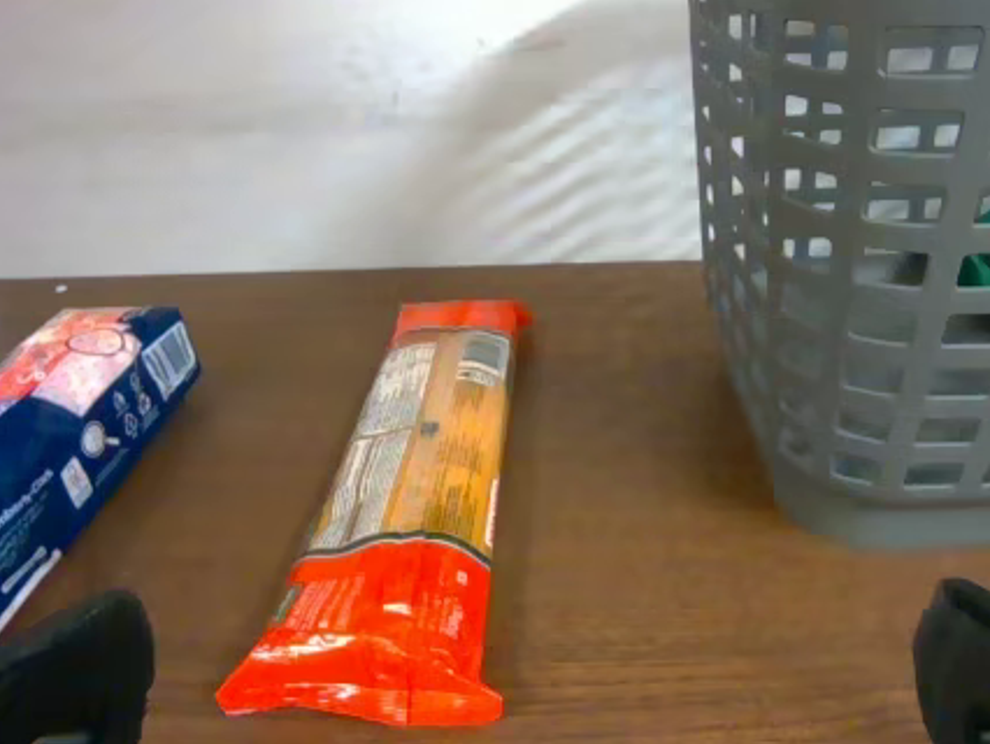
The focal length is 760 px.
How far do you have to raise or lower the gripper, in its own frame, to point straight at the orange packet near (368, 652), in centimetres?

Move the gripper 13.3 centimetres down.

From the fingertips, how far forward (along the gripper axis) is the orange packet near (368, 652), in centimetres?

Around 11.9 centimetres to go.

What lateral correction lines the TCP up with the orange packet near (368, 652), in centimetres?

That's 6.3 centimetres to the left.

